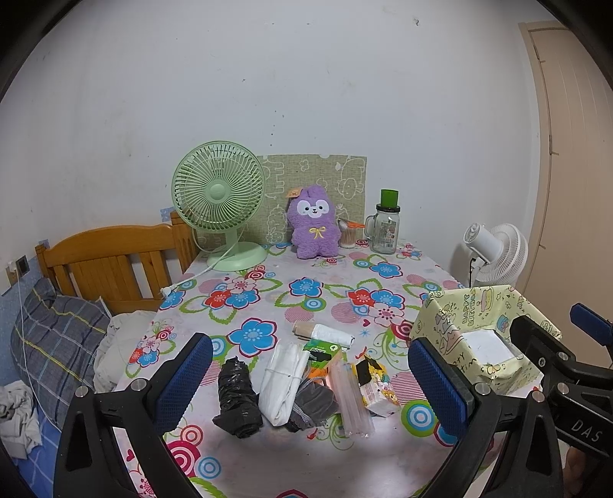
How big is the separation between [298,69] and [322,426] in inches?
33.24

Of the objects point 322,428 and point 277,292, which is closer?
point 322,428

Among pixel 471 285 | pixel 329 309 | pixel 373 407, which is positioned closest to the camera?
pixel 373 407

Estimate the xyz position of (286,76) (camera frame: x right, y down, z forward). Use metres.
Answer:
(-0.069, -0.581, 0.538)

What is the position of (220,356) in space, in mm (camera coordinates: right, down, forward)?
(-135, 135, 326)

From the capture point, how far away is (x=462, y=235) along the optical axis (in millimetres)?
848

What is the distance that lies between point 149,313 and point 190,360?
61.2 cm

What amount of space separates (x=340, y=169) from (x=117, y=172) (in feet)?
2.534

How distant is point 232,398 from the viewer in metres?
0.231

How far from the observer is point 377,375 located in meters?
0.254

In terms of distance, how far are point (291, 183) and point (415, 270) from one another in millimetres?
445

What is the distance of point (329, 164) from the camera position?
687 mm

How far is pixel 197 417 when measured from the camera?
22.4 cm

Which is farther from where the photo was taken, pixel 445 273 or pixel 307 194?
pixel 307 194

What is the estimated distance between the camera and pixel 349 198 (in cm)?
74.1

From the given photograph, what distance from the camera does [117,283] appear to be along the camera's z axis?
0.694 meters

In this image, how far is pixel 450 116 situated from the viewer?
625mm

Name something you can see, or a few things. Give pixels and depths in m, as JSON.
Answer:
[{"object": "black bag roll", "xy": [238, 398], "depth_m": 0.227}]
